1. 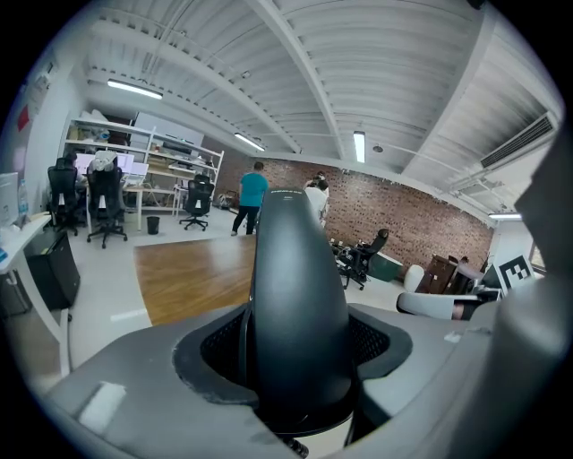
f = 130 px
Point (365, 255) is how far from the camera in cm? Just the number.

177

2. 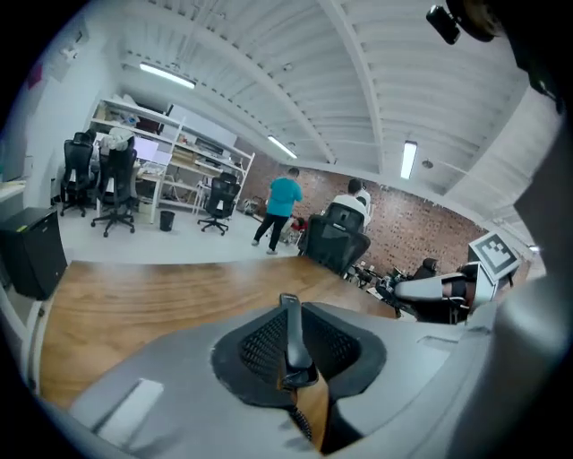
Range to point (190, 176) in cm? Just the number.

267

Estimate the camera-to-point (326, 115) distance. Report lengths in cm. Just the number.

189

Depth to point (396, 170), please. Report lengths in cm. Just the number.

247

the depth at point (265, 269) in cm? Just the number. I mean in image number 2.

51

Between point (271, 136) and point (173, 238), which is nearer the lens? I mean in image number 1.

point (173, 238)

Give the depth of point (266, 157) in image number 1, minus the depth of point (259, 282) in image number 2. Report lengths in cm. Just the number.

378

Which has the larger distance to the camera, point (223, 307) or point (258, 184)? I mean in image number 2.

point (258, 184)

